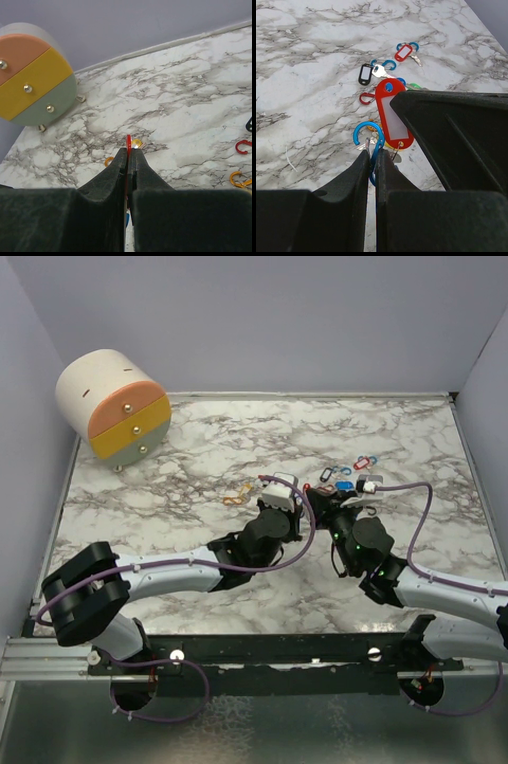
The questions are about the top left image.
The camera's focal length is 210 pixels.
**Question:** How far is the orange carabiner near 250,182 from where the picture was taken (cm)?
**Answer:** approx. 26.5 cm

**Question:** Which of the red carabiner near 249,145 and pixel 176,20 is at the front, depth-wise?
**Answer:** the red carabiner near 249,145

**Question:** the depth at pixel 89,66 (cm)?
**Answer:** approx. 75.2 cm

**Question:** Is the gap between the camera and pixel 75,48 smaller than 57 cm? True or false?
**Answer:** false

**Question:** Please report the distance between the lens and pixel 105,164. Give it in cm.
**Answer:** approx. 42.6 cm

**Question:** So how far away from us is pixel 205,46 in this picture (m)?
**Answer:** approx. 0.501 m

